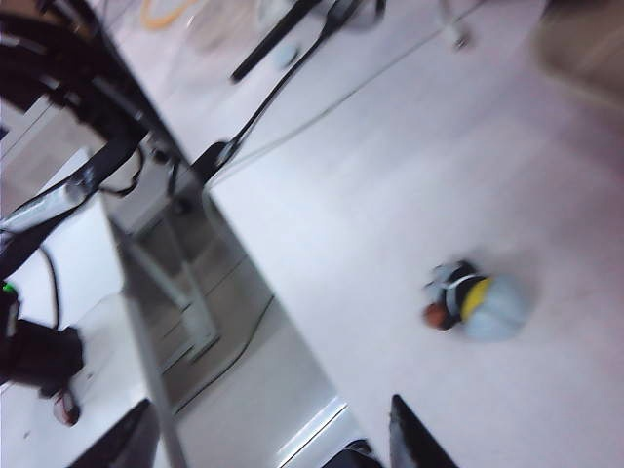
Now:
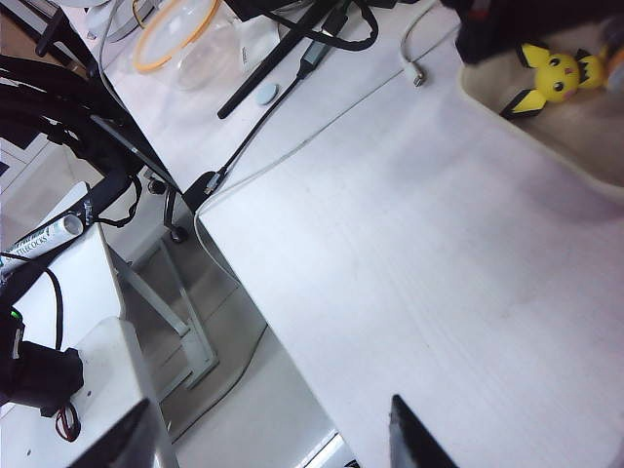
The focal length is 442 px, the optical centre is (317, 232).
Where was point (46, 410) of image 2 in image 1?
[44, 392]
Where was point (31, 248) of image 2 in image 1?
[30, 216]
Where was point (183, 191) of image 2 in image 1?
[191, 162]
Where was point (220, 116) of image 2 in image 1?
[234, 80]
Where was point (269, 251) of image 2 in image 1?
[287, 228]
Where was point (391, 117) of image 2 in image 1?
[427, 83]
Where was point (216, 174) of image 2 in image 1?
[228, 144]
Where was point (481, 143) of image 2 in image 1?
[534, 115]
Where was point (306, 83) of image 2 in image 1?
[331, 42]
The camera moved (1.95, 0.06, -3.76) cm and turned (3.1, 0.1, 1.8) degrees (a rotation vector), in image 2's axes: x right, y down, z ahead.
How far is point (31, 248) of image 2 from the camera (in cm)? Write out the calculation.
Match in image 1: (30, 216)
Lens distortion: small
With the camera's turn undone = (30, 216) rotated by (-3.1, -0.1, -1.8) degrees = (29, 249)
Parallax in x = 29 − 31 = -2 px, too small to triangulate
Estimated depth ≈ 141.9 cm
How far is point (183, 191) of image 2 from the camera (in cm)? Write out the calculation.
Match in image 1: (191, 162)
Lens distortion: small
With the camera's turn undone = (191, 162) rotated by (-3.1, -0.1, -1.8) degrees = (189, 190)
Parallax in x = 189 − 183 = 6 px, too small to triangulate
Estimated depth ≈ 55.7 cm
